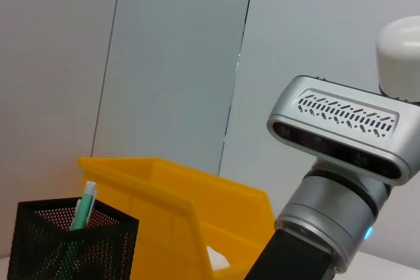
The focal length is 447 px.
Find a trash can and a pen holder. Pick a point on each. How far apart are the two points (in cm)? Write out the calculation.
Trash can: pixel (169, 221), depth ~ 45.3 cm
Pen holder: pixel (70, 244), depth ~ 32.7 cm
Offset across the image ~ 7.1 cm
Depth offset = 45.3 - 32.7 = 12.6 cm
Straight-line distance = sqrt(offset across the image**2 + depth offset**2) = sqrt(7.1**2 + 12.6**2) = 14.5 cm
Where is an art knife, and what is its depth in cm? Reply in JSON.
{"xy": [82, 210], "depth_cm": 39.4}
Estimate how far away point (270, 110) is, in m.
0.92
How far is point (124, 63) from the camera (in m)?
0.64
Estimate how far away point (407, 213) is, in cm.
79.6
